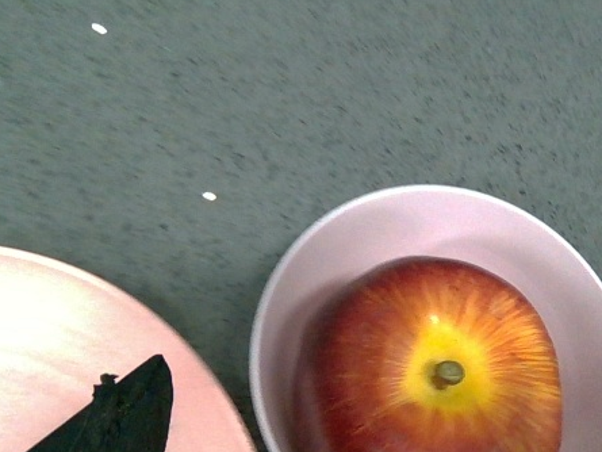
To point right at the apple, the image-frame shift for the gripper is down.
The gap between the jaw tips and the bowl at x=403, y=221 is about 10.1 cm.
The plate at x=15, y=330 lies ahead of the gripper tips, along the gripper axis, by 6.7 cm.
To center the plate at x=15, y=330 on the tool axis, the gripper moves 11.9 cm to the left and 3.8 cm down.
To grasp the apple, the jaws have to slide right.
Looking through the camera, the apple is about 13.3 cm away.
